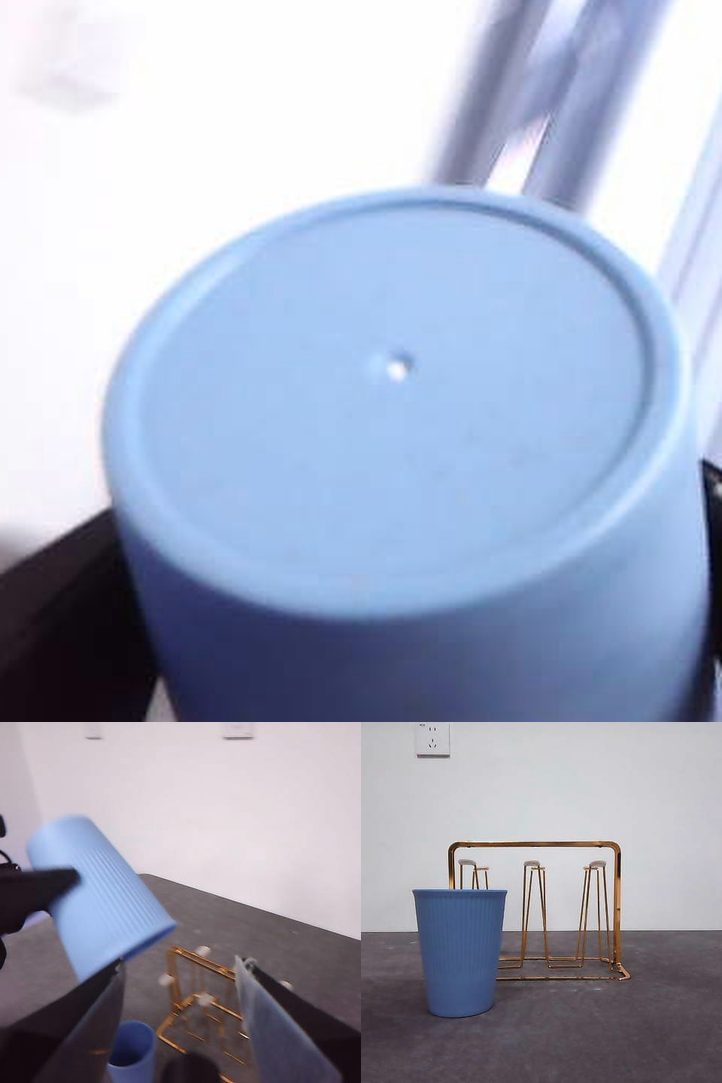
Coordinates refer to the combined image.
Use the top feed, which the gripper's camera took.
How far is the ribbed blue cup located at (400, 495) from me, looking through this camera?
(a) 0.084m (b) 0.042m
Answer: (a)
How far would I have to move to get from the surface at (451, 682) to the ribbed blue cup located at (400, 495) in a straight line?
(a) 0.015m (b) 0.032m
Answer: (a)
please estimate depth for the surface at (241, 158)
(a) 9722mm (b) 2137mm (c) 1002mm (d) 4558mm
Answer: (c)
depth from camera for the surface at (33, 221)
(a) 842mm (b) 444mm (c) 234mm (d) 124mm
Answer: (a)
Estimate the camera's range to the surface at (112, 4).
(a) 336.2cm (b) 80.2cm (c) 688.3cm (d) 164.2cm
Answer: (b)
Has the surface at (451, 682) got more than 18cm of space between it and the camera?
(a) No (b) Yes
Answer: (a)
